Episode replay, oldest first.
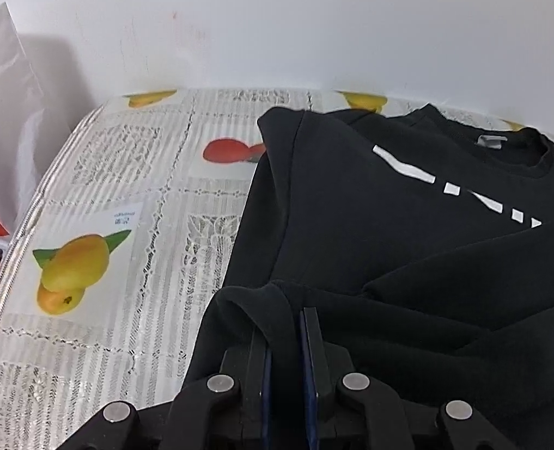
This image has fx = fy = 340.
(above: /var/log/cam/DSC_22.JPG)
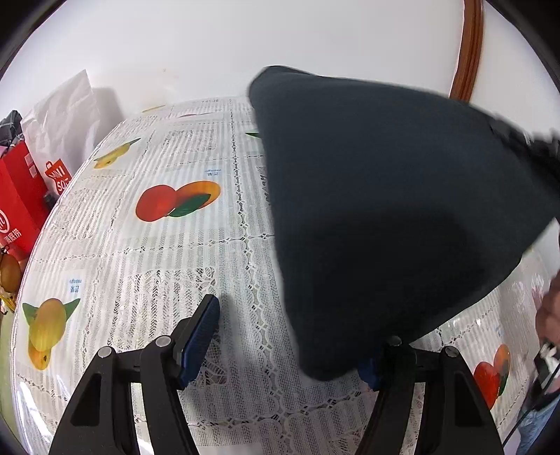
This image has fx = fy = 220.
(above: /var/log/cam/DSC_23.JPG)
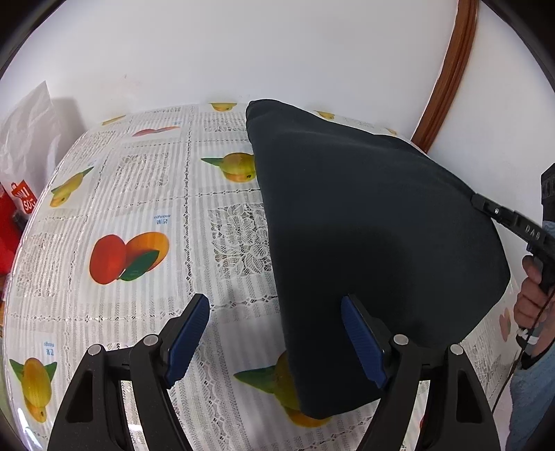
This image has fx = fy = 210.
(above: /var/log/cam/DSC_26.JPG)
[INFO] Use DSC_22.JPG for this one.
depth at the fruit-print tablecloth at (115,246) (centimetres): 20.7
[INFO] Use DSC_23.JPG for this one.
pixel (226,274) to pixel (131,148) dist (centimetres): 26.7
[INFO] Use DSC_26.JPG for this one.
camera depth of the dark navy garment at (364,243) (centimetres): 13.1
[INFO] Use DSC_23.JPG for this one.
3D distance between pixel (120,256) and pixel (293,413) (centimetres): 15.9
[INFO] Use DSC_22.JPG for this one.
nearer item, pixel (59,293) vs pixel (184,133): pixel (59,293)
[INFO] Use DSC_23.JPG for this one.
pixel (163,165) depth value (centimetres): 21.4
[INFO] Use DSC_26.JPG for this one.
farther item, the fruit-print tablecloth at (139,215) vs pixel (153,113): pixel (153,113)
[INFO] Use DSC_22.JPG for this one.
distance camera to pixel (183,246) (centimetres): 20.9
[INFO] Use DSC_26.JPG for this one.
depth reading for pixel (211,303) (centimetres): 14.5
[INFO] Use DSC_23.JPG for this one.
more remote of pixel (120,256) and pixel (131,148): pixel (131,148)
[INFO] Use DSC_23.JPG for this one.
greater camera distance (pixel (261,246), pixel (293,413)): pixel (261,246)
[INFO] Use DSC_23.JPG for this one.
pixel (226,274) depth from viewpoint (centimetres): 13.5
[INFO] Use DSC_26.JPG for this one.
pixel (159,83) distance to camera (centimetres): 29.5
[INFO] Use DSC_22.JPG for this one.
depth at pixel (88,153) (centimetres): 27.2
